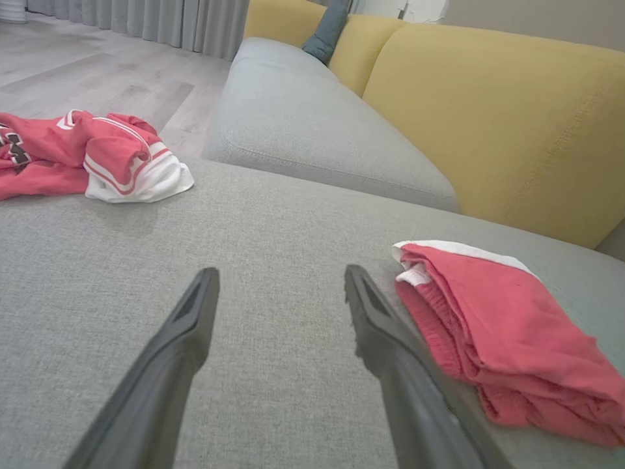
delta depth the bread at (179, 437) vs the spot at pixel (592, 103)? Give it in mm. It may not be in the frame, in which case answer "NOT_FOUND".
NOT_FOUND

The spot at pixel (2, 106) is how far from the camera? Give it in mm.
1125

